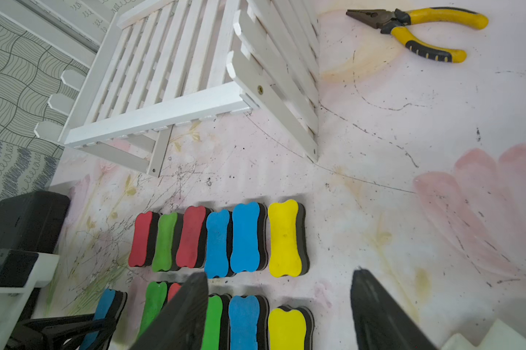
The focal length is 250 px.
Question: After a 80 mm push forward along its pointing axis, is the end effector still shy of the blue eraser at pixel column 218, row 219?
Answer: Yes.

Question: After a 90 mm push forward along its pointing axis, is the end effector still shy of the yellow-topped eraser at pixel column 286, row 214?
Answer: Yes.

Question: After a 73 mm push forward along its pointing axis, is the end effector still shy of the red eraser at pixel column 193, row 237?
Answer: Yes.

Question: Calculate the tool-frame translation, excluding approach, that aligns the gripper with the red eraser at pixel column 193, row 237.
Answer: Left: 4.3 in, then down: 6.1 in.

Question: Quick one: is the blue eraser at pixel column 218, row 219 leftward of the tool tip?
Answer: Yes.

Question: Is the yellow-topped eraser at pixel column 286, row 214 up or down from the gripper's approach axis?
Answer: Down.

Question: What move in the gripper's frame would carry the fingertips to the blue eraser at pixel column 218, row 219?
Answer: Left: 3.0 in, then down: 5.1 in, then forward: 6.8 in.

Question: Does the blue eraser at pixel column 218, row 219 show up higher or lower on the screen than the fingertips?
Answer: Higher.

